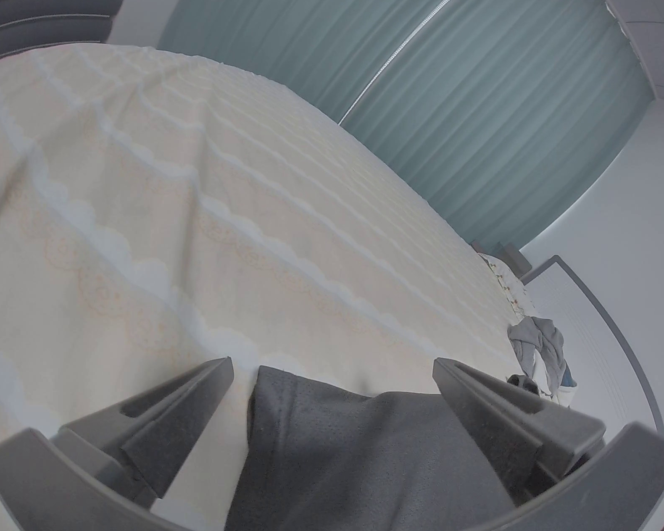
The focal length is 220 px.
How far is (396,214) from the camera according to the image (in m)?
0.43

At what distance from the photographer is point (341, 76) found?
1.06m

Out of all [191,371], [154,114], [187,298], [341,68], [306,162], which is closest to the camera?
[191,371]

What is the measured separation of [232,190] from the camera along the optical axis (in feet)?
0.52

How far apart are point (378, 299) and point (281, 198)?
0.13m

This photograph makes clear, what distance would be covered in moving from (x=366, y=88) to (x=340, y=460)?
1.55 m

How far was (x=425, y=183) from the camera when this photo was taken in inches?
53.64

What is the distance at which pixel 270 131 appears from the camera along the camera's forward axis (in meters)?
0.29

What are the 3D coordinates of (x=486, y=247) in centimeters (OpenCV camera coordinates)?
(128.8, -14.0, 158.5)

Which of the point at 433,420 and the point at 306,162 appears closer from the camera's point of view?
the point at 433,420

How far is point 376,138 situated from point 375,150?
0.08 meters

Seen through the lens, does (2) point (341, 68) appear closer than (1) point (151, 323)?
No

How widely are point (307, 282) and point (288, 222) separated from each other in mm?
61

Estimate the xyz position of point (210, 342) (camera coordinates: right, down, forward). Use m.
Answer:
(-0.054, 0.035, 0.088)

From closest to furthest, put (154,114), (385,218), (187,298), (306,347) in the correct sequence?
(187,298), (306,347), (154,114), (385,218)

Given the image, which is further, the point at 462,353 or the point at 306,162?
the point at 306,162

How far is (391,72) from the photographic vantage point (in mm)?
1002

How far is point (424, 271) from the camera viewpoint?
0.33 metres

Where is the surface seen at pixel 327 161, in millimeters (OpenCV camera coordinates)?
(-8, -189, 371)

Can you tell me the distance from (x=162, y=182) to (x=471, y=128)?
162.4 cm

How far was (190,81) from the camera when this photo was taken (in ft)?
0.81

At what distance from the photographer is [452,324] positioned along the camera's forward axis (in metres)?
0.28

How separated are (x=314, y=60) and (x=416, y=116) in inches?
28.64
